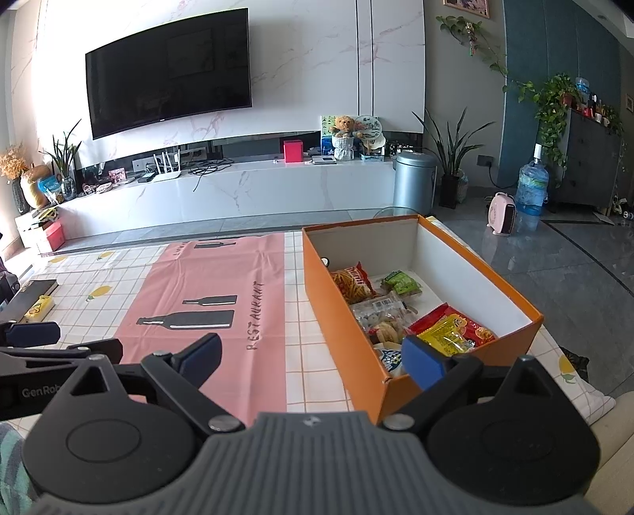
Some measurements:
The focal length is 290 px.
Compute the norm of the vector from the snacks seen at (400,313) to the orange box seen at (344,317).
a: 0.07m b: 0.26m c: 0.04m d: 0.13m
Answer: d: 0.13m
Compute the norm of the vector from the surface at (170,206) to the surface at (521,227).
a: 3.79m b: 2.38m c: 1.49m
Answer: b: 2.38m
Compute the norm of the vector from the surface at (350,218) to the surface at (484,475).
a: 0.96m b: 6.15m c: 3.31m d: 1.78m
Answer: d: 1.78m
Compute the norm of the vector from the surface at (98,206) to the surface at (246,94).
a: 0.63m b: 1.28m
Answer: b: 1.28m
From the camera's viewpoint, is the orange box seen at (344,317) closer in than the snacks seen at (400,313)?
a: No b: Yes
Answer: b: Yes
